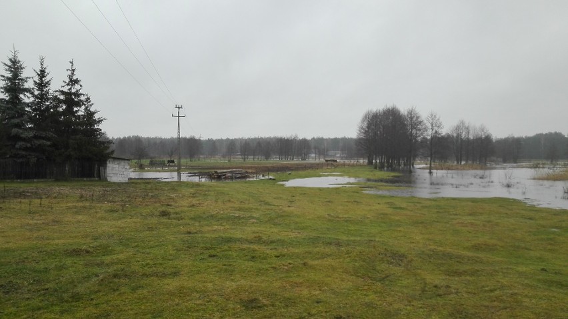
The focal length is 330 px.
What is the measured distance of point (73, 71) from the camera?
2880cm

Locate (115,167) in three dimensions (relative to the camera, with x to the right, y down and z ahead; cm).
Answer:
(-1491, 68, 2906)

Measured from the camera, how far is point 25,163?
83.3ft

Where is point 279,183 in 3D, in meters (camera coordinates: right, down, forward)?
(-0.57, 2.71, 37.50)

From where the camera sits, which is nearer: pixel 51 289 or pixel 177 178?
pixel 51 289

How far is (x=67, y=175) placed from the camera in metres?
26.9

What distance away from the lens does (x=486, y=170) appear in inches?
2990

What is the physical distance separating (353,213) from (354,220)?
1.91 metres

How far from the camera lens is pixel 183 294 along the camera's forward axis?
17.6 ft

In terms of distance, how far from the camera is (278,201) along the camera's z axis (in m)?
19.7

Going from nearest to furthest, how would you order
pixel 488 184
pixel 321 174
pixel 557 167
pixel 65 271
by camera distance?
pixel 65 271
pixel 488 184
pixel 321 174
pixel 557 167

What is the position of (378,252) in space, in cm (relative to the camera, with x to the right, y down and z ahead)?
(241, 238, 840)

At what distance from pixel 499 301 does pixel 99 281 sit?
7078 mm

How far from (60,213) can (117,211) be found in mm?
1924

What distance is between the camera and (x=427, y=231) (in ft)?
40.7

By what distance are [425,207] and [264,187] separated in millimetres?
13897

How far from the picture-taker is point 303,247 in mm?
8672

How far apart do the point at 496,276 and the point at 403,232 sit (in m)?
4.62

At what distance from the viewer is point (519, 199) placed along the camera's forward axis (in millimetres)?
25812

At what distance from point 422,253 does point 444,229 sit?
4.76 m

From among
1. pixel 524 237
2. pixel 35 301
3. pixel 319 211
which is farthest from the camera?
pixel 319 211

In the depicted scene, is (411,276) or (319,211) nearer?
(411,276)

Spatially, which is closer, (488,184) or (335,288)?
(335,288)
